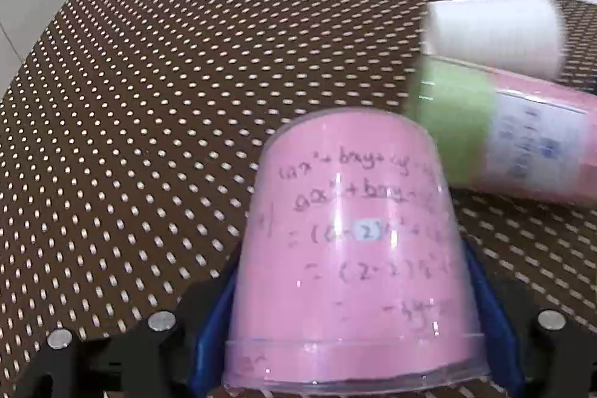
If you cropped rows off the bottom of the photo one at a time, which of the white paper cup at (510, 34) or the pink cup at (352, 297) would disappear first? -> The pink cup
Which would survive longer if the image were gradually cropped from the left: the white paper cup at (510, 34) or the pink cup at (352, 297)? -> The white paper cup
Moving at the same steady speed straight from the camera, which could the gripper reach first, the pink cup at (352, 297) or the white paper cup at (510, 34)? -> The pink cup
Suppose the pink cup at (352, 297) leans over sideways onto the white paper cup at (510, 34). Which side of the pink cup at (352, 297) should be propped, right or left, camera's view? -> Right
